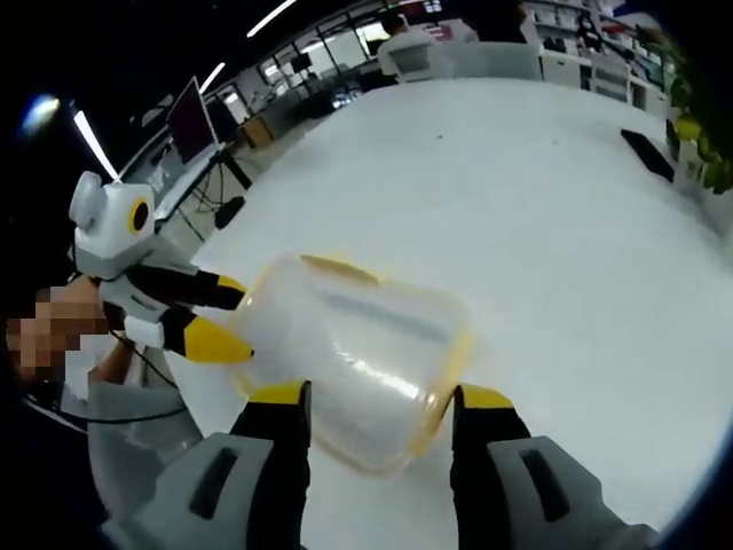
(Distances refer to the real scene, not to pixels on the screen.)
How far apart, point to point, are the spot at pixel (x=380, y=240) and the spot at pixel (x=414, y=454)?
Answer: About 21.7 cm
Find which of the spot at pixel (x=544, y=187) and the spot at pixel (x=230, y=229) lies farther from the camera.
Answer: The spot at pixel (x=230, y=229)
How far is the spot at pixel (x=336, y=425) from where the picture was taken?
Answer: About 16.3 cm
Which is nearer in depth, the spot at pixel (x=380, y=240) or the spot at pixel (x=414, y=454)?
Answer: The spot at pixel (x=414, y=454)
